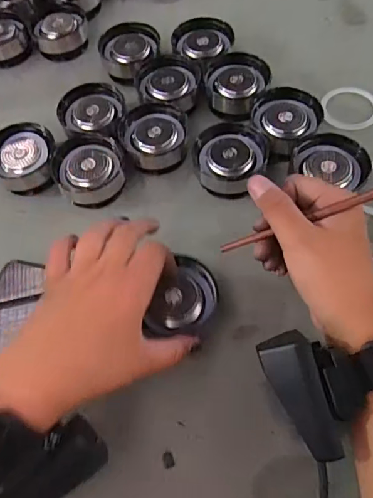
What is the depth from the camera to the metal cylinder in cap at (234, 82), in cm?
44.4
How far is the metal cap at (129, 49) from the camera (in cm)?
48.2
